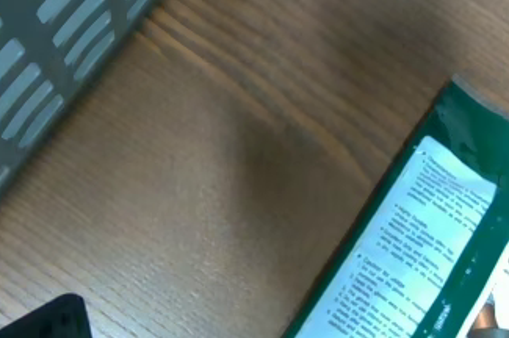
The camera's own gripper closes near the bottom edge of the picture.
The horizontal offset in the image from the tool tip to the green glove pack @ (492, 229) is 10.3cm right.
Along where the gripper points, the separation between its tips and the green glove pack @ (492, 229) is 16.0cm.
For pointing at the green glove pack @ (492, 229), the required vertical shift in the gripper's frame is down.
